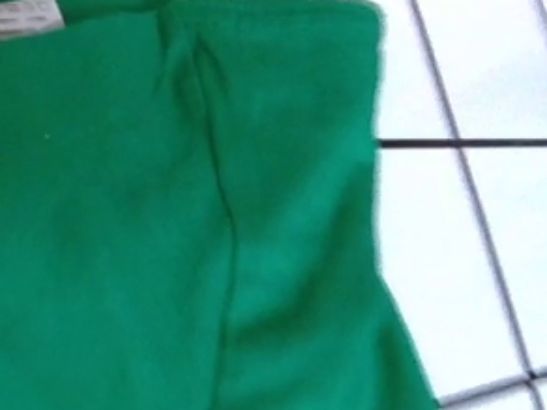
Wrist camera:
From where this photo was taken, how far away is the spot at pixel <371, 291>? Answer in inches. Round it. 10 inches
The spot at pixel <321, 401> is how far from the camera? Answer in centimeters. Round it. 22 centimeters
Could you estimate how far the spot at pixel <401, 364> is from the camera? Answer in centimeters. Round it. 24 centimeters
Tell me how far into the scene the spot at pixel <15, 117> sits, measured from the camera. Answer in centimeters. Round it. 19 centimeters
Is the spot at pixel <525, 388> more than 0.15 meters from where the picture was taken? yes
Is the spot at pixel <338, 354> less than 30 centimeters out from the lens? yes
